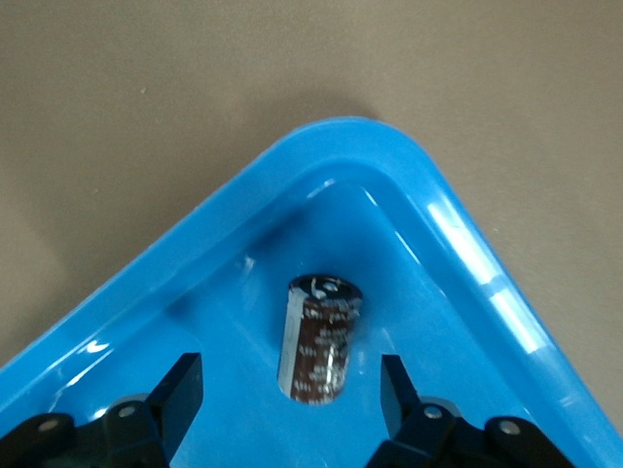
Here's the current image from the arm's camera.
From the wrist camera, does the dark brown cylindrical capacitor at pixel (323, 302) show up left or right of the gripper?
Hmm, right.

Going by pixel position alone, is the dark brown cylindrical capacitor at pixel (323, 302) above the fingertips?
Yes.

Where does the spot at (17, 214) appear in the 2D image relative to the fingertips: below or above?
In the 2D image, the spot at (17, 214) is above the fingertips.

